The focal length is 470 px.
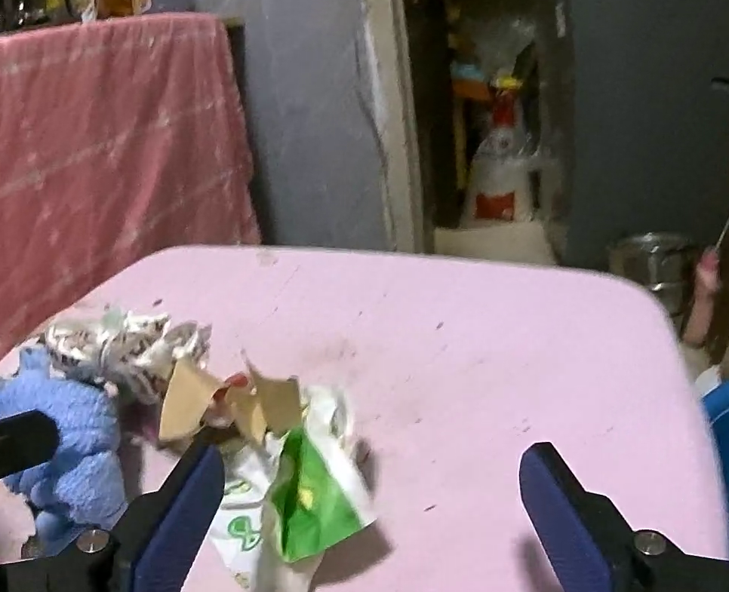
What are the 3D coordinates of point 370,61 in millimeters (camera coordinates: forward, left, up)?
(651, -10, 362)

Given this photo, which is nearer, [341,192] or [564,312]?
[564,312]

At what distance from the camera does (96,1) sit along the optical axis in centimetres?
52.7

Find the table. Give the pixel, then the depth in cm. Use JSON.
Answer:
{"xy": [485, 348], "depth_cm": 23.7}

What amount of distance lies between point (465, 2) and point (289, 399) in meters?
1.823

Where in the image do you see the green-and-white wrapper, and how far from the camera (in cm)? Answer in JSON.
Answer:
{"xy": [312, 499], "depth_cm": 12.9}

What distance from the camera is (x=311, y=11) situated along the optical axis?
2.047ft

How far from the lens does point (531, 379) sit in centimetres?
21.0

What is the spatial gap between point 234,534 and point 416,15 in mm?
1456

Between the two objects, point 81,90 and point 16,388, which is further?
point 81,90

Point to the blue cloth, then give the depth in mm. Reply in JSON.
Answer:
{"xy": [70, 446], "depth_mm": 143}

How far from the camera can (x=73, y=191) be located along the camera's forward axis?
0.378 meters

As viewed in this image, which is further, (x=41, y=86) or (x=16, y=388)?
(x=41, y=86)

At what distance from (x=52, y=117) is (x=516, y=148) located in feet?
4.743

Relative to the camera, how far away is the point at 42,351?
0.617 ft

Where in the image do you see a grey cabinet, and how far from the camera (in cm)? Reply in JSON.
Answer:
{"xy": [644, 107], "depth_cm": 85.1}

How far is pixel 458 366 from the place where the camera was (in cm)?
22.7

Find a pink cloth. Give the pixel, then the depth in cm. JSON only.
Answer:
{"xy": [32, 160], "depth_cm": 32.7}

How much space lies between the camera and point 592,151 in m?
0.937

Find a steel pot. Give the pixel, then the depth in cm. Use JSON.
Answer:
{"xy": [651, 262], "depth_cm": 82.8}

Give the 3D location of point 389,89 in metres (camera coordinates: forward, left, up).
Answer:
(0.673, -0.038, 0.322)

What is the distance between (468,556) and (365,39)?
694 millimetres

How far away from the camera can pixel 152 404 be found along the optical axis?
18.7 centimetres
